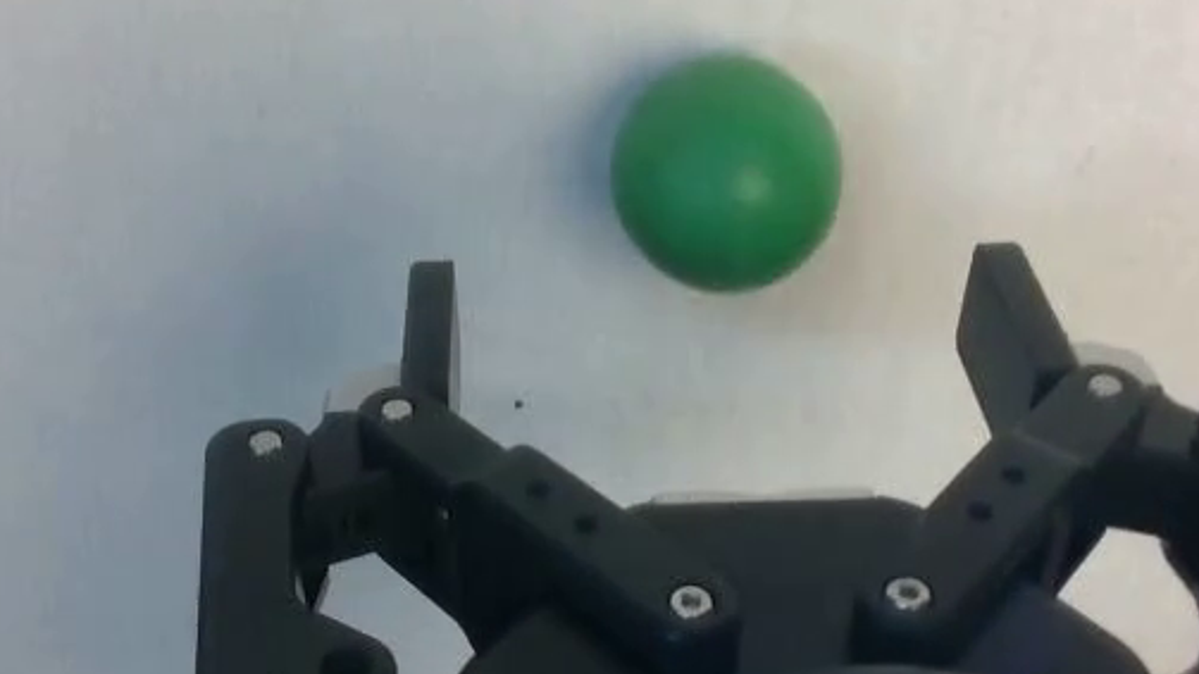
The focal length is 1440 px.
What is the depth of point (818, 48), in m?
0.282
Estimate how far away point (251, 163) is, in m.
0.304
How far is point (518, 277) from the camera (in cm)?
31.9
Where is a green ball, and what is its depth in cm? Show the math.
Position in the image: (728, 158)
Endpoints: (645, 254), (808, 90)
Apparent size = sqrt((808 - 645)^2 + (254 - 90)^2) = 231 px
True size ≈ 4.1 cm
Depth = focal length * true size / apparent size = 1440 * 4.1 / 231 = 25.6 cm
